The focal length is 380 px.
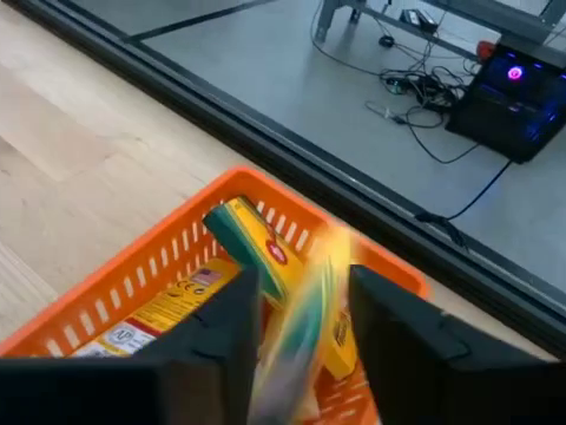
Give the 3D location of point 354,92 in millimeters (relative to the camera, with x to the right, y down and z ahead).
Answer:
(403, -680, 2188)

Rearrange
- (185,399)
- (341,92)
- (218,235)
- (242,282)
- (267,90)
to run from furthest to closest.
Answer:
(341,92)
(267,90)
(218,235)
(242,282)
(185,399)

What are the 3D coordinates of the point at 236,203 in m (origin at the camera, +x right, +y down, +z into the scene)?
(-0.023, -0.004, 0.185)

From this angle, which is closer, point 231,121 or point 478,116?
point 231,121

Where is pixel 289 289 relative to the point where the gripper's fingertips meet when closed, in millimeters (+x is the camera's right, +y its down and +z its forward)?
(-3, 16, 65)

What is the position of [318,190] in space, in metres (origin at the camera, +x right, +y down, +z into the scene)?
(0.025, -0.015, 0.273)

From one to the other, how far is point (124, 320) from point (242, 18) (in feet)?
9.050

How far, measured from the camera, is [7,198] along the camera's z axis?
220 millimetres

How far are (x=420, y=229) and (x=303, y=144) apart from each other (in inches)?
60.21

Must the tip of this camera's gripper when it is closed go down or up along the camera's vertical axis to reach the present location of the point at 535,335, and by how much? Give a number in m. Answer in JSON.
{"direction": "down", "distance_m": 0.056}

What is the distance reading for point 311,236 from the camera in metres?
0.196

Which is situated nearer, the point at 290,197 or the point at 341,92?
the point at 290,197

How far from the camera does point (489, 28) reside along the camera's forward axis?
208.1 centimetres

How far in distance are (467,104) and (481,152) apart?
0.265 m

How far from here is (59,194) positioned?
0.231 m

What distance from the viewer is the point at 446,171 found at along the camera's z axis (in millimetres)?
1850

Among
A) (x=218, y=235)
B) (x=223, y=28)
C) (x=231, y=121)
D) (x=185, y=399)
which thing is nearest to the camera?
(x=185, y=399)

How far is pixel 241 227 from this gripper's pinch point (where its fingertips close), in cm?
7.4

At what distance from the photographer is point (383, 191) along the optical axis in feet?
5.400

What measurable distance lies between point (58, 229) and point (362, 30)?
3.051m

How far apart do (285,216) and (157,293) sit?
0.074m

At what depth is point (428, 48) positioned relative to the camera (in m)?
2.691

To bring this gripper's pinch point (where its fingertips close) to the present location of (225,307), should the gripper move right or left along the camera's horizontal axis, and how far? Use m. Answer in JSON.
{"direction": "left", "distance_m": 0.017}

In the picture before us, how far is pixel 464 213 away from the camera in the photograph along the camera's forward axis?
1664mm

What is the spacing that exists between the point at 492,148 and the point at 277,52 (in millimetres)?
1335

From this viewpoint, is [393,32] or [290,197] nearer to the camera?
[290,197]

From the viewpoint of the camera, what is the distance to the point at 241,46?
227.8cm
